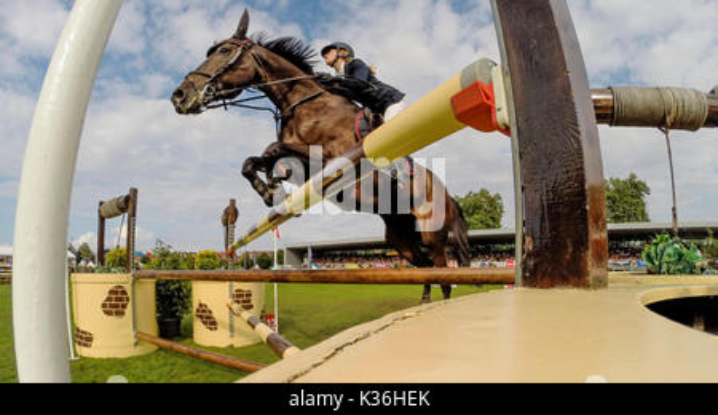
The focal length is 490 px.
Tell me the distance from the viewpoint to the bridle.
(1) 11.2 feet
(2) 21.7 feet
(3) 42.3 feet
(1) 11.2 feet
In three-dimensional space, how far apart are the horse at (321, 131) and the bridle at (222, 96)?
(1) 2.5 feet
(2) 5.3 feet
(1) 2.5 feet
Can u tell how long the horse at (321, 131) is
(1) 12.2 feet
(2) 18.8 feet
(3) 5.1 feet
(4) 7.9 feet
(4) 7.9 feet
